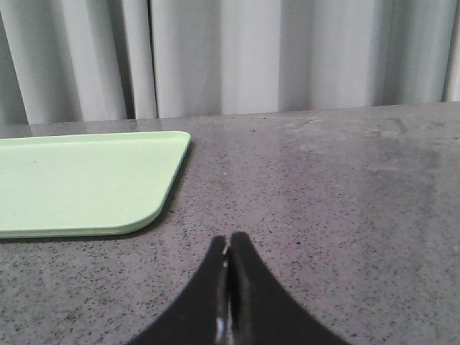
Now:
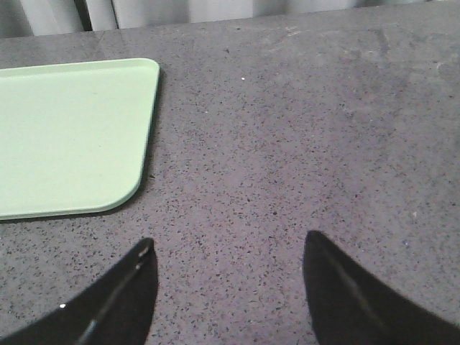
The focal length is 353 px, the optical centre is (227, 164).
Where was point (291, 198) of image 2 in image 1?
[316, 231]
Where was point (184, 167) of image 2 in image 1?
[205, 205]
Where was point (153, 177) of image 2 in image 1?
[173, 212]
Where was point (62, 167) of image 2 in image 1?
[86, 203]
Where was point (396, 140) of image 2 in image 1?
[425, 190]
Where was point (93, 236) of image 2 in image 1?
[104, 256]
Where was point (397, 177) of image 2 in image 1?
[431, 218]
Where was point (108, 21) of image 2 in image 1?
[150, 114]
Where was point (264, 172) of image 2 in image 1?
[287, 210]
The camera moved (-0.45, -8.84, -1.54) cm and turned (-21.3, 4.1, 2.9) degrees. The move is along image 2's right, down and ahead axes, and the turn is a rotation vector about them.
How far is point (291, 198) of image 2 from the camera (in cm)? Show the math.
In image 1: (316, 231)
Lens distortion: small
Without the rotation = (316, 231) rotated by (21.3, -4.1, -2.9) degrees = (289, 94)
Shift in y = 94 - 198 = -104 px
Pixels from centre = 94 - 164 = -70 px
Depth = (focal length * move down - pixels from centre * move ahead) / shift = (353 * (-8.84) - (-70) * (-1.54)) / (-104) = (-3120.52 - 107.8) / (-104) = -3228.32 / (-104) = 31.0 cm
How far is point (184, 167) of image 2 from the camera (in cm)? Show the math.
In image 1: (205, 205)
Lens distortion: small
Without the rotation = (205, 205) rotated by (21.3, -4.1, -2.9) degrees = (177, 73)
Shift in y = 73 - 167 = -94 px
Pixels from centre = 73 - 164 = -91 px
Depth = (focal length * move down - pixels from centre * move ahead) / shift = (353 * (-8.84) - (-91) * (-1.54)) / (-94) = (-3120.52 - 140.14) / (-94) = -3260.66 / (-94) = 34.7 cm
